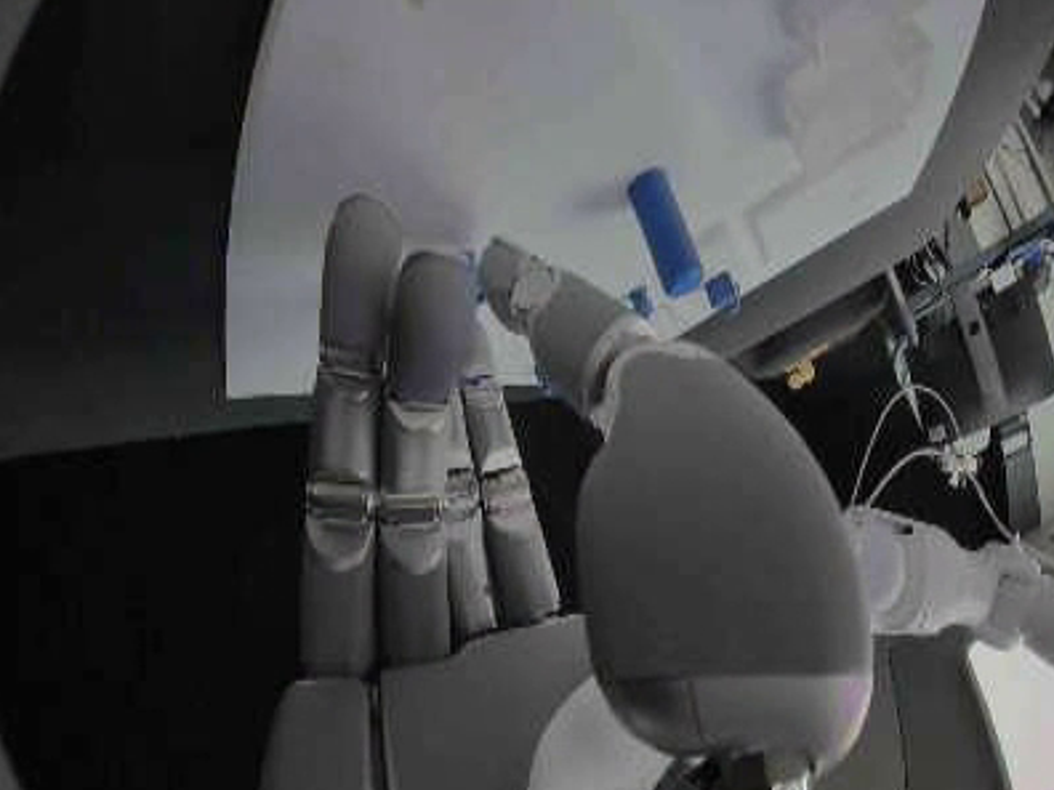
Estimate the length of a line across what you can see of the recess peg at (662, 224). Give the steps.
Actual size ≈ 4.1 cm
Edges: (642, 171), (689, 293)
Size in the image = √((689 − 642)² + (293 − 171)²) = 131 px
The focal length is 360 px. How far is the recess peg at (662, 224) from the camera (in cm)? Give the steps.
Depth = focal length × actual size / size in the image = 360 × 4.1 / 131 = 11.3 cm
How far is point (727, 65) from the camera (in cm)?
9.2
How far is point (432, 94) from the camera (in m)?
0.072
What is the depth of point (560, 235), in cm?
15.2
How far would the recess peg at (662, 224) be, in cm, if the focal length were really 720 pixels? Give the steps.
Depth = focal length × actual size / size in the image = 720 × 4.1 / 131 = 22.5 cm
